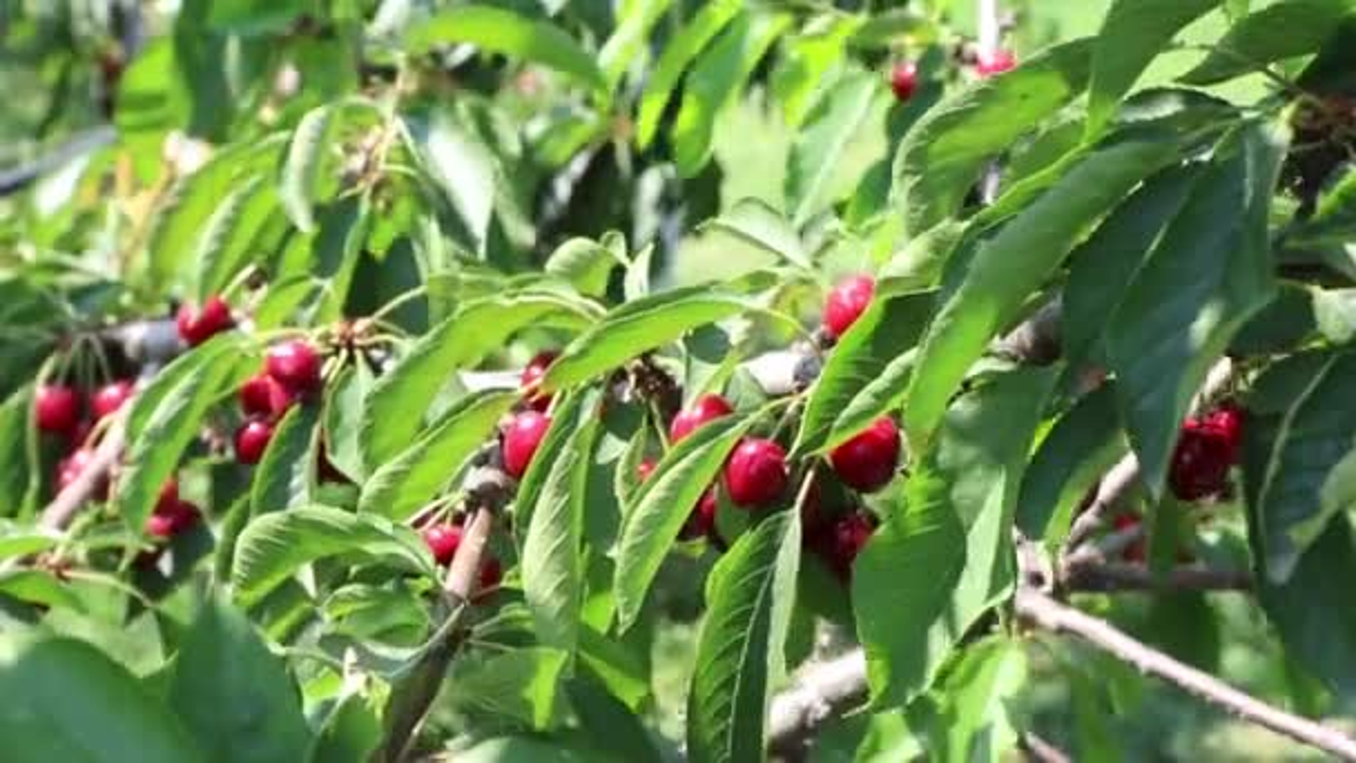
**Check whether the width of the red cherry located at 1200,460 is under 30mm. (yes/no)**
yes

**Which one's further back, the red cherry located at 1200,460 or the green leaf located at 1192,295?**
the red cherry

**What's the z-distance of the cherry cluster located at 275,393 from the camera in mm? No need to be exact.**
1255mm

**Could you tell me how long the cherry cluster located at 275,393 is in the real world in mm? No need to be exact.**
54mm

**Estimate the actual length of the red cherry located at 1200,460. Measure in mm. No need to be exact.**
25mm

